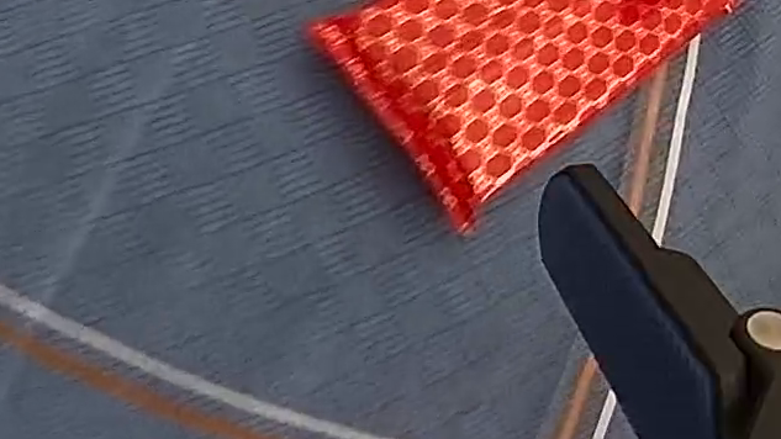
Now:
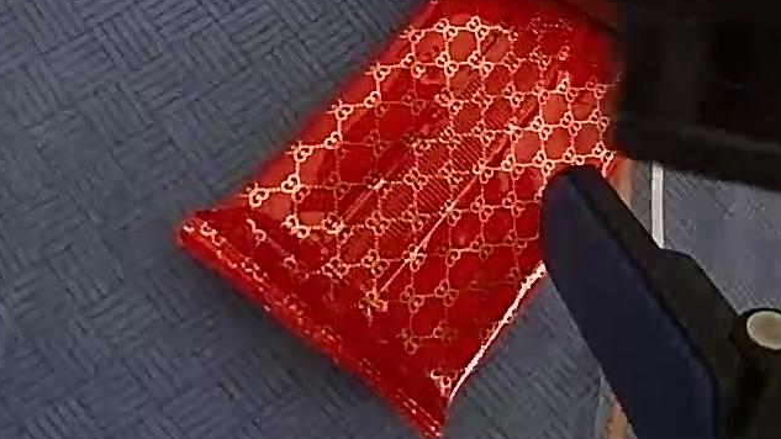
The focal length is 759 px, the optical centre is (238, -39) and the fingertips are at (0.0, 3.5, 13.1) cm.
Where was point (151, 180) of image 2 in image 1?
out of view
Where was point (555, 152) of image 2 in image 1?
[598, 43]
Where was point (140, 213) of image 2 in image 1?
[284, 16]
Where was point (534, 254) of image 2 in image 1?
[567, 114]
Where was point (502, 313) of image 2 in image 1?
[535, 148]
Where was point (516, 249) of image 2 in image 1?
[554, 104]
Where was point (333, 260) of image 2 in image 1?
[416, 72]
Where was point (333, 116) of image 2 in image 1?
out of view
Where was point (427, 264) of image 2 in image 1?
[483, 92]
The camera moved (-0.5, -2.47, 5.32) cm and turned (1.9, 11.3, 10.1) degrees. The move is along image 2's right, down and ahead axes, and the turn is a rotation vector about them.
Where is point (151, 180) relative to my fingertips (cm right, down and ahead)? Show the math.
Match in image 1: out of view, so can't triangulate
Estimated depth ≈ 13.3 cm
Right of the camera ≈ -1.6 cm
Down from the camera ≈ 4.0 cm
From the fingertips = (right, down, depth) − fingertips = (-1.6, 4.0, 13.3) − (0.0, 3.5, 13.1) = (-1.6, 0.5, 0.2) cm
If I closed now, would that point be between the fingertips? yes
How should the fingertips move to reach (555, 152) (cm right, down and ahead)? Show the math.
Match in image 1: (598, 43)
Lens distortion: too large to triangulate
Estimated depth ≈ 13.9 cm
Right of the camera ≈ 6.3 cm
Down from the camera ≈ 3.8 cm
From the fingertips = (right, down, depth) − fingertips = (6.3, 3.8, 13.9) − (0.0, 3.5, 13.1) = (6.3, 0.3, 0.8) cm
If I closed now, would that point be between the fingertips? no
